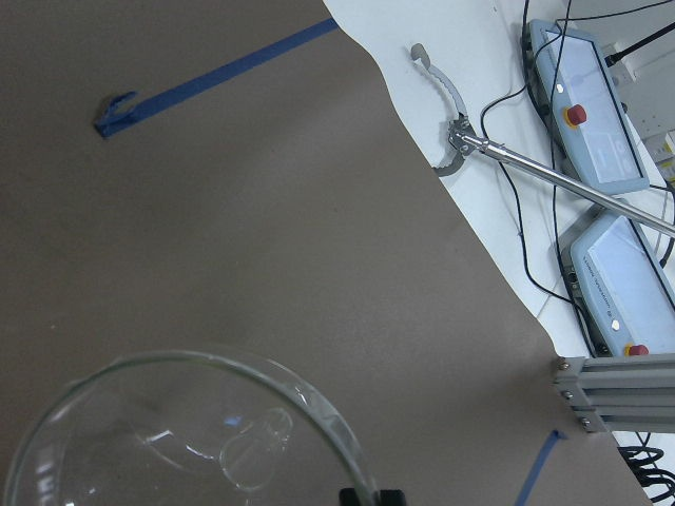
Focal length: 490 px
- depth at the spot at pixel (101, 153): 0.278 meters
- range to the spot at pixel (579, 402): 0.449 meters
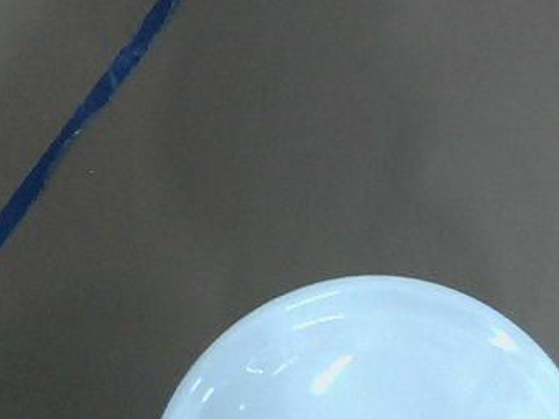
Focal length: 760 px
- depth at the spot at pixel (76, 377): 0.338 meters
- range to the spot at pixel (308, 51): 0.325 meters
